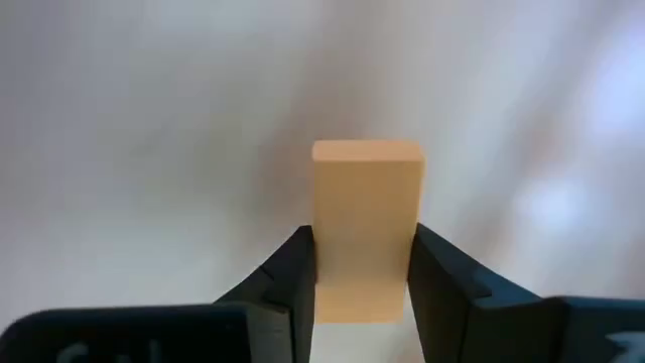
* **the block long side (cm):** 6.1
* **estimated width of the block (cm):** 2.9
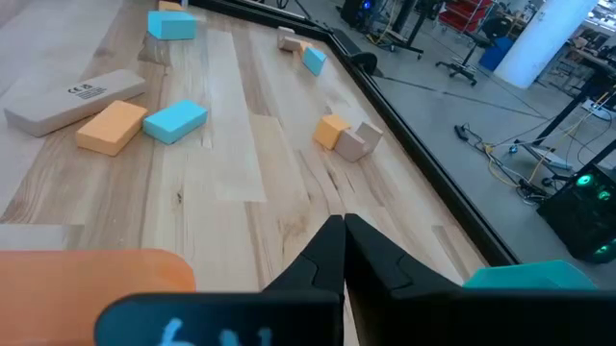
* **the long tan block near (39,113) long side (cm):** 12.1
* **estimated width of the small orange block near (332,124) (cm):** 4.1
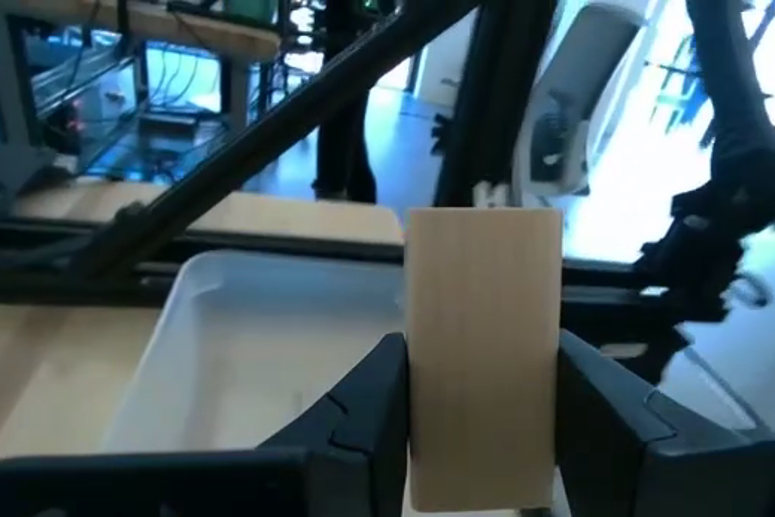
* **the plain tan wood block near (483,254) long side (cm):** 5.8
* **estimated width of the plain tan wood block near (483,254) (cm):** 2.7
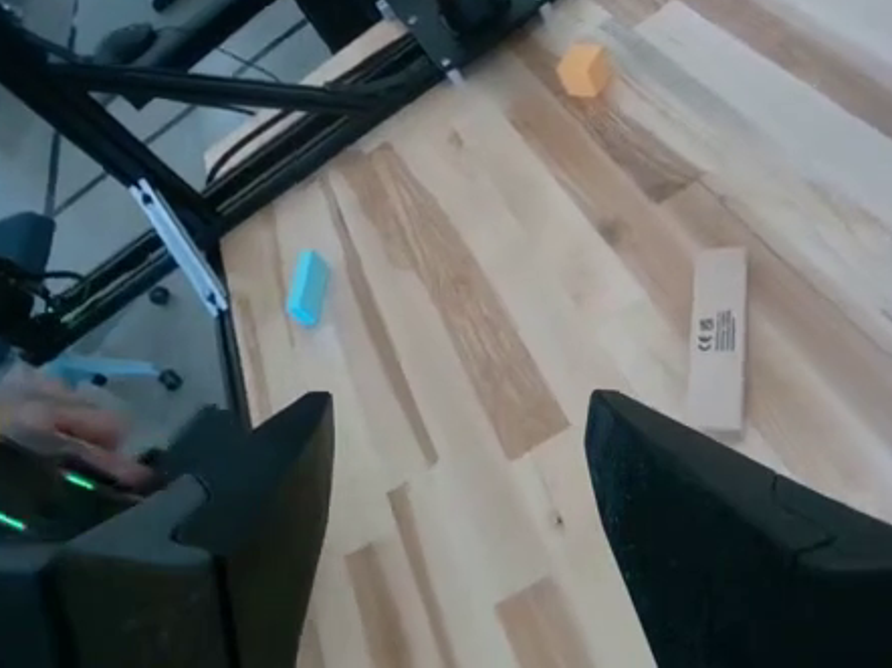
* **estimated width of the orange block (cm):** 4.5
